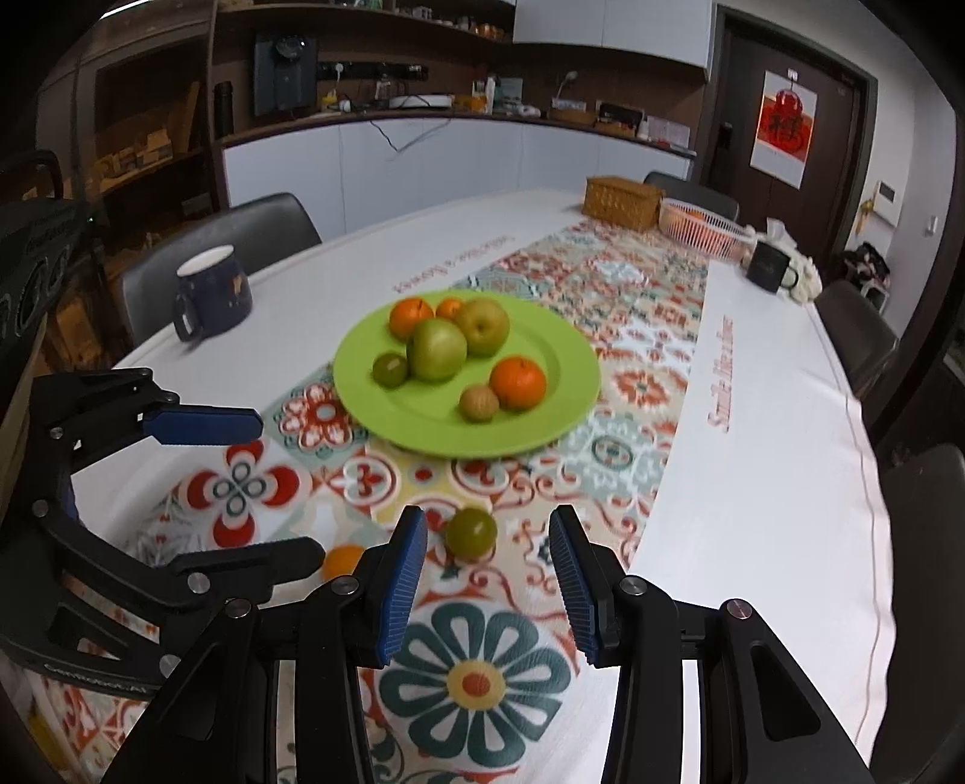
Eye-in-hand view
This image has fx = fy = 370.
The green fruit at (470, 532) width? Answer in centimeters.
Around 2.7 centimeters across.

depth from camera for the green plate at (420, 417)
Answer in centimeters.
It's 25.9 centimeters away.

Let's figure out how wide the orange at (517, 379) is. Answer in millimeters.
My estimate is 37 millimeters.

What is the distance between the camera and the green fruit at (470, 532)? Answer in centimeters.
I'd say 18.8 centimeters.

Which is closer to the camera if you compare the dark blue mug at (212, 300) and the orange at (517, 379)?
Closer: the orange

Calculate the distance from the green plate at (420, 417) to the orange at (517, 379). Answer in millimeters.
Around 73 millimeters.

